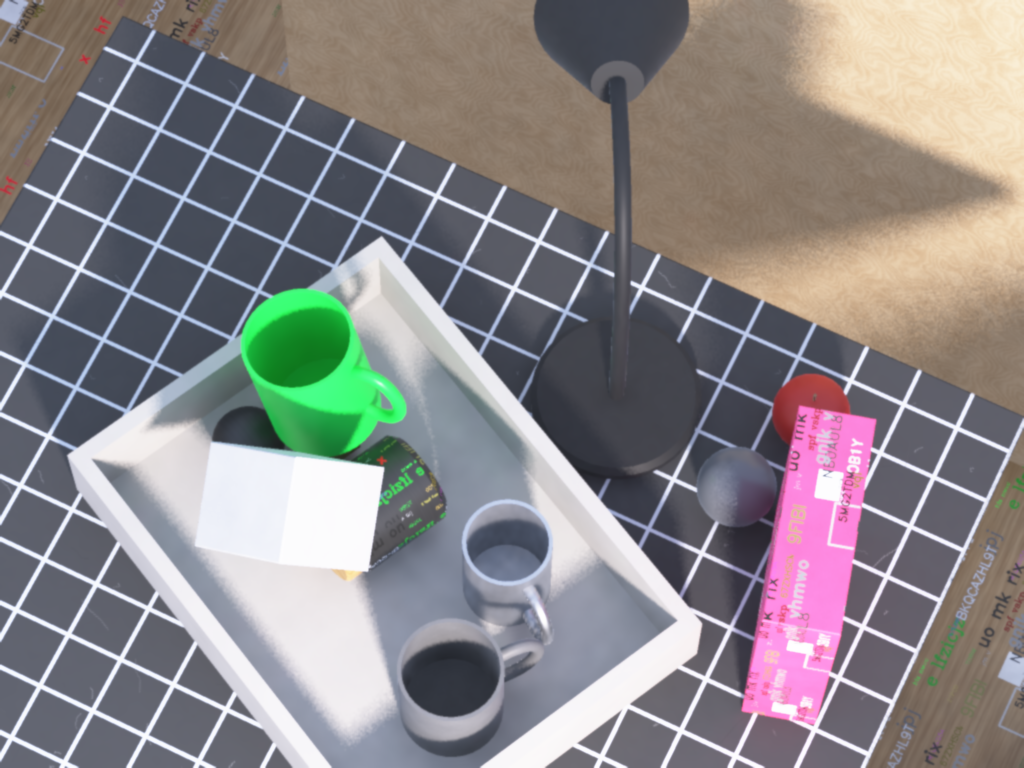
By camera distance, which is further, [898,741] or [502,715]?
[898,741]

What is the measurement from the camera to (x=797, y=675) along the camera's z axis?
2.81 metres

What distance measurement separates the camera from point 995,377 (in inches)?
143.16

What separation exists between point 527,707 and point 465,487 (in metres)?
0.18

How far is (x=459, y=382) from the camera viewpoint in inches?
117.96

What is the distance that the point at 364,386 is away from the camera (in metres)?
2.88

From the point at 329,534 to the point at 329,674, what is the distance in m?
0.16

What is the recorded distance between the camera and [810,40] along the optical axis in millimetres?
3204

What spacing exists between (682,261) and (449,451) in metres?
0.80

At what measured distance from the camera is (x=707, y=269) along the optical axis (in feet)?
12.22

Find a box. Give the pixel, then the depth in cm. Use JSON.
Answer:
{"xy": [809, 564], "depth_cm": 272.5}

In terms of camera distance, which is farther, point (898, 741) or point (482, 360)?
point (898, 741)

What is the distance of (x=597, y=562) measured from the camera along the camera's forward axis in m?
2.96

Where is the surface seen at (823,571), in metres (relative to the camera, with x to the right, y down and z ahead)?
(0.222, 0.134, 2.723)

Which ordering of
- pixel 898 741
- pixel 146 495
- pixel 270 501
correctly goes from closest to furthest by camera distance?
pixel 270 501
pixel 146 495
pixel 898 741

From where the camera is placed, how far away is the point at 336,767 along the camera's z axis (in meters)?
2.90

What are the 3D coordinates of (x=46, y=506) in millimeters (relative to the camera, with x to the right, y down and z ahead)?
(-363, 96, 2973)

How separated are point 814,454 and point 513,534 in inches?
11.35
